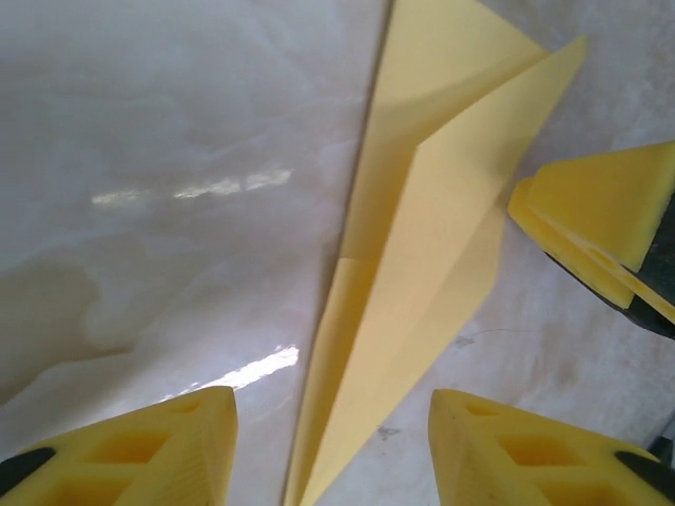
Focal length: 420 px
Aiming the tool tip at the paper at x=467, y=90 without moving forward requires 52 mm to the right and 60 mm up.
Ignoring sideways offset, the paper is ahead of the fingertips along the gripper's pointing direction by 106 mm.
